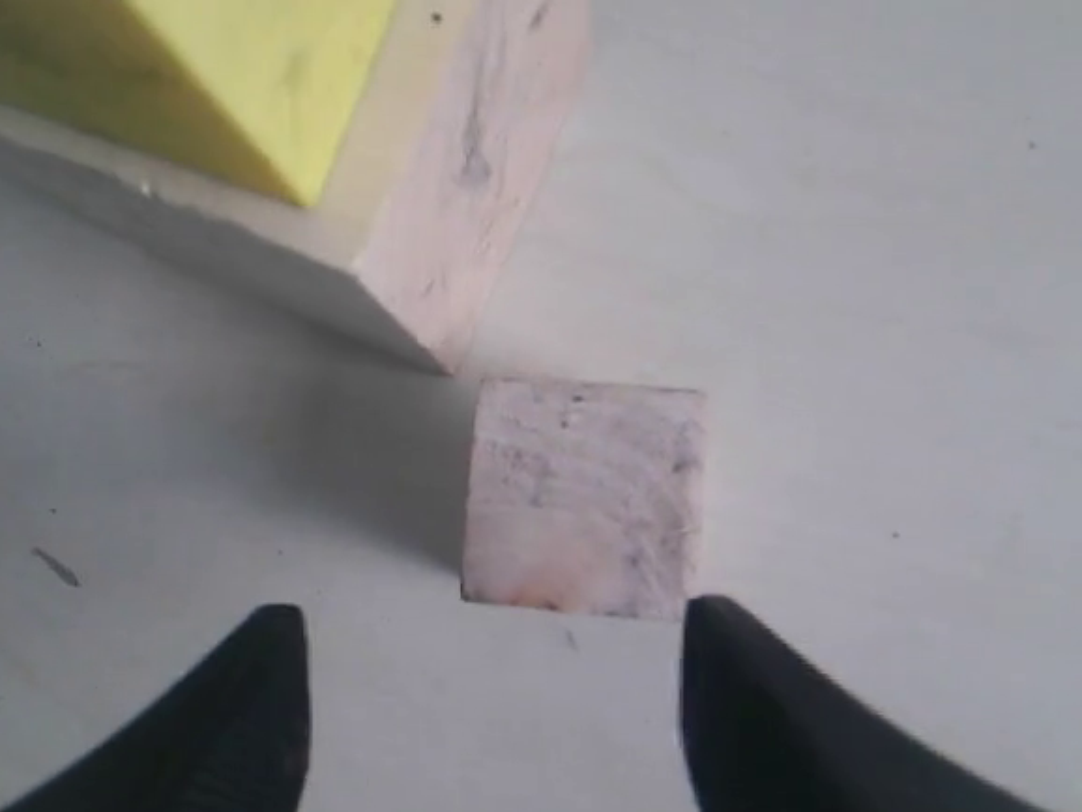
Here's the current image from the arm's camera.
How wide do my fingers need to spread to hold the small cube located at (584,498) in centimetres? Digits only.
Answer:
3.8
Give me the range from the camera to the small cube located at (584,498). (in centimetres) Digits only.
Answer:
15.5
